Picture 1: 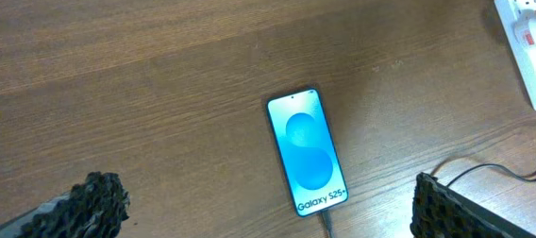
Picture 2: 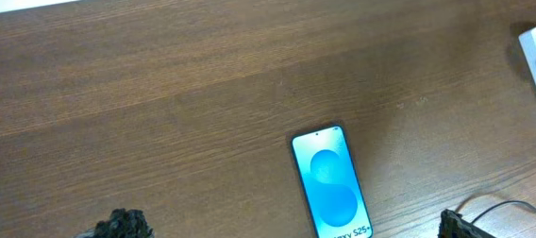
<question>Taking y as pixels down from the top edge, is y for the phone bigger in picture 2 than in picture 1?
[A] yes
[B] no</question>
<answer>A</answer>
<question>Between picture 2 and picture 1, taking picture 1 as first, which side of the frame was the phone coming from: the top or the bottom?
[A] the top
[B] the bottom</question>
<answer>A</answer>
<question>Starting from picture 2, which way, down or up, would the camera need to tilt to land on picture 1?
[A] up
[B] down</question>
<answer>B</answer>
